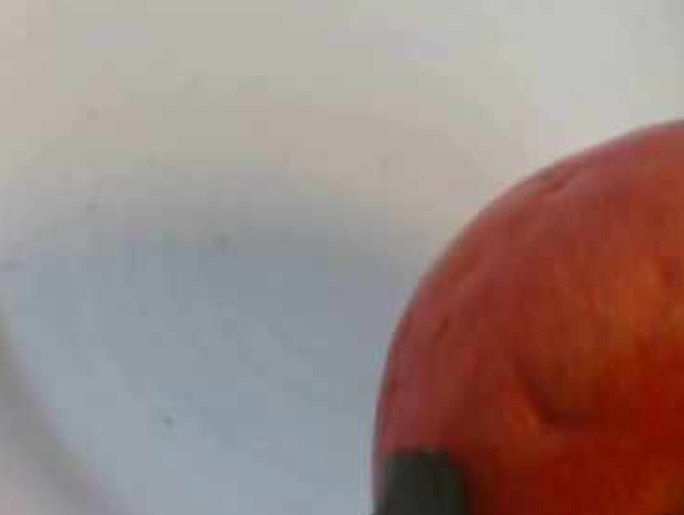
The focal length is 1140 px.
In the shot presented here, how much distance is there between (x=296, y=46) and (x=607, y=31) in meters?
0.055

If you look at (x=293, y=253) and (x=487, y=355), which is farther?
(x=293, y=253)

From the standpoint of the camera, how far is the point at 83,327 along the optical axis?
216 mm

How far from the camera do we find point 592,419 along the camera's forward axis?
0.107 m

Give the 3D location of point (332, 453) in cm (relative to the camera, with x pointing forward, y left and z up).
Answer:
(21.6, 0.2, -3.7)

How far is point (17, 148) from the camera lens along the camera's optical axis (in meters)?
0.214

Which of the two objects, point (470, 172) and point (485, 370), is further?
point (470, 172)

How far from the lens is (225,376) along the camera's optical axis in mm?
216

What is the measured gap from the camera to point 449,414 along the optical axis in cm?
11.2

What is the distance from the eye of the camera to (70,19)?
21.1 cm

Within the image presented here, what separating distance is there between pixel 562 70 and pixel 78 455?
4.54 inches

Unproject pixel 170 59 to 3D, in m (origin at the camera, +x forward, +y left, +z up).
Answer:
(0.211, 0.031, 0.036)

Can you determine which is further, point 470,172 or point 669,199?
point 470,172

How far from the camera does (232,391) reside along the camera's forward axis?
0.709 feet

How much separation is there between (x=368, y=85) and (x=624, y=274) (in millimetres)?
108

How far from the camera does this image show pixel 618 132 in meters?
0.206

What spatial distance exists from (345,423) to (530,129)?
6.4 cm

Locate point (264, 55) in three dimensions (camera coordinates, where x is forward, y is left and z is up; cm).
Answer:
(21.0, 1.4, 3.7)

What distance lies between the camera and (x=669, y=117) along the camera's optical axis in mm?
205

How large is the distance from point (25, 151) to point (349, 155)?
6.0 centimetres

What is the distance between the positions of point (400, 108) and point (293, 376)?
0.176 feet
